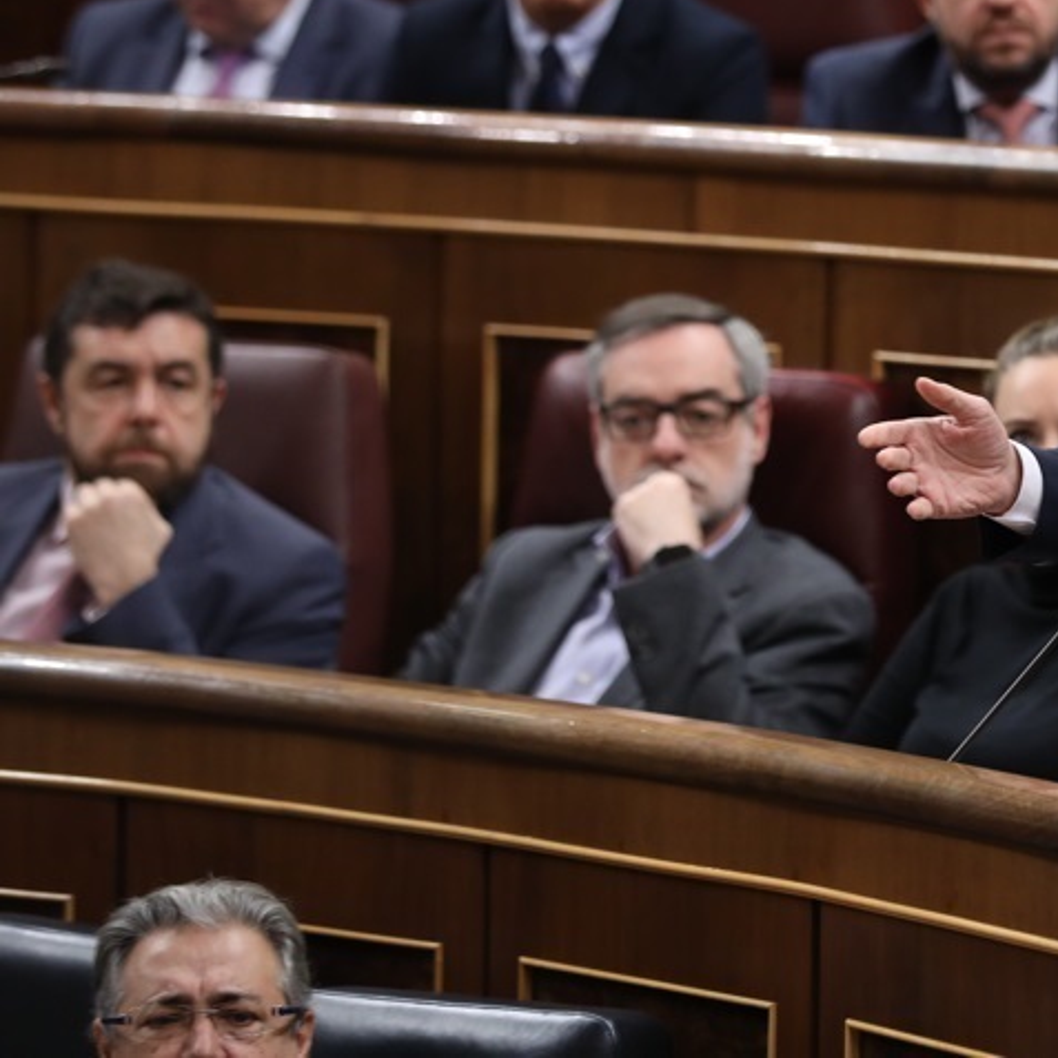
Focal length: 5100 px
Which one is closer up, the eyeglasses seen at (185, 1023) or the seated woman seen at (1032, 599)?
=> eyeglasses
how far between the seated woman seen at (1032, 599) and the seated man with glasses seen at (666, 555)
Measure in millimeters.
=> 376
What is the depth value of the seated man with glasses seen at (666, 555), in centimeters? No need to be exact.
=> 486
